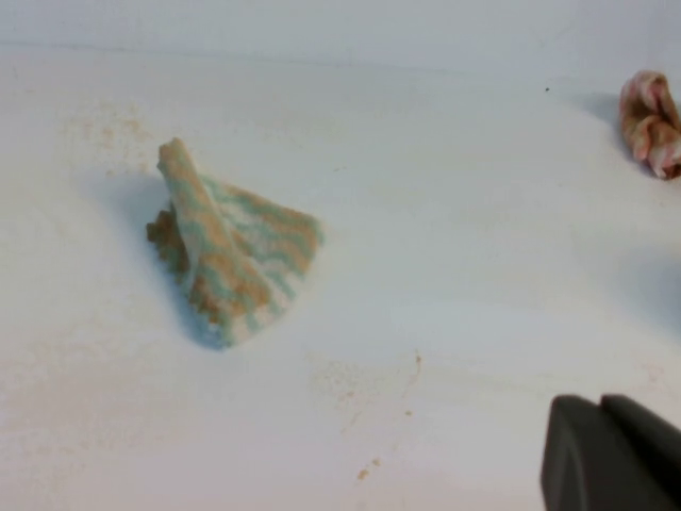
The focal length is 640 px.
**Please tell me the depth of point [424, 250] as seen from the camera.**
347 millimetres

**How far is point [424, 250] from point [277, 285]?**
85 millimetres

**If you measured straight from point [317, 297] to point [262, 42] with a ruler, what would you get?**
252 millimetres

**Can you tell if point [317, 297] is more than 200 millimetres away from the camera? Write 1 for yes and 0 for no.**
1

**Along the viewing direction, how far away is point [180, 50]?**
482 millimetres

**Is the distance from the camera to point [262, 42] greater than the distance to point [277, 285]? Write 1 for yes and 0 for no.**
1

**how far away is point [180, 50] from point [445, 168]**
223 millimetres

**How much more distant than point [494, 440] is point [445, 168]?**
139 millimetres

